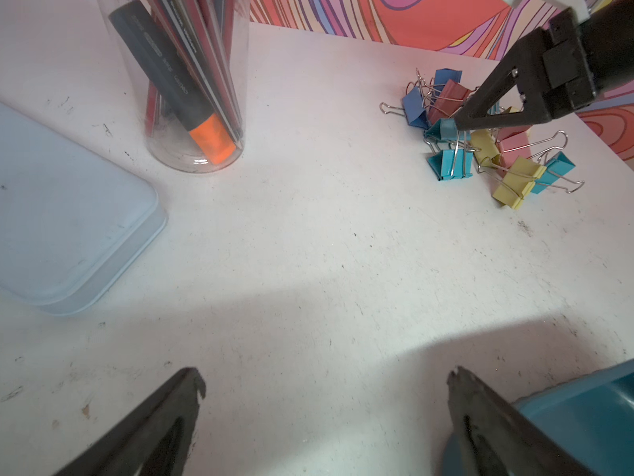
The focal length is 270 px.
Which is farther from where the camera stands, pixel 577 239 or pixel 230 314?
pixel 577 239

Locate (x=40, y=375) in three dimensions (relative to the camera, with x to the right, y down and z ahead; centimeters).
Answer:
(-14.8, 6.9, 14.6)

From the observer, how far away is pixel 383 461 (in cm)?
16.7

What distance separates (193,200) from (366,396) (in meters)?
0.191

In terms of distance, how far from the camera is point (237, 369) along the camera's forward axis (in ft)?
0.560

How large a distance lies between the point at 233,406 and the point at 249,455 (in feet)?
0.083

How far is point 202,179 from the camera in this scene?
0.760ft

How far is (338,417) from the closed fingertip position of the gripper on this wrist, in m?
0.096

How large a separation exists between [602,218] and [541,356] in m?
0.280

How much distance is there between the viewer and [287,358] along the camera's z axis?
18.1cm

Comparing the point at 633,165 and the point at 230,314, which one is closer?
the point at 230,314

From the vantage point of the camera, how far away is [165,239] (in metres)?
0.198

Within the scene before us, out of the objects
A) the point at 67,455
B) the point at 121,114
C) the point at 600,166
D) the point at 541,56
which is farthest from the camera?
the point at 600,166

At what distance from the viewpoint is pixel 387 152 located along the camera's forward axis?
319mm

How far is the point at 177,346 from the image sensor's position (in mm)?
169

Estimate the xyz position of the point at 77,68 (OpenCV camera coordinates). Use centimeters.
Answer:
(-22.8, -15.2, 25.6)

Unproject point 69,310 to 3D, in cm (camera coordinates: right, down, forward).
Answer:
(-14.3, 3.9, 15.7)

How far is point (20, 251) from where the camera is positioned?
0.477ft

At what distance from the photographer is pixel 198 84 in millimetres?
191

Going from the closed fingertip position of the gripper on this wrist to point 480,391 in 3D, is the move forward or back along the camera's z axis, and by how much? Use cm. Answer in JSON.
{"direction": "back", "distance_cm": 1.7}

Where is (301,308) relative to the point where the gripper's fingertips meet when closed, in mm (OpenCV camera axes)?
(-13, 0, 104)

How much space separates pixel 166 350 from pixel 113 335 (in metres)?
0.032

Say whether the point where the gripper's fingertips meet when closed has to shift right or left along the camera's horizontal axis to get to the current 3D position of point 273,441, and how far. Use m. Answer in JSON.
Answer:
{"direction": "left", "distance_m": 0.027}

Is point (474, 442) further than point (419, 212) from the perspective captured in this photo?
No

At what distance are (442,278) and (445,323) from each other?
0.040 m

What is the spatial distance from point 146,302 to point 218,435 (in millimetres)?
89

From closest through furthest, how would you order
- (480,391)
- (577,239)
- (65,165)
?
(480,391)
(65,165)
(577,239)
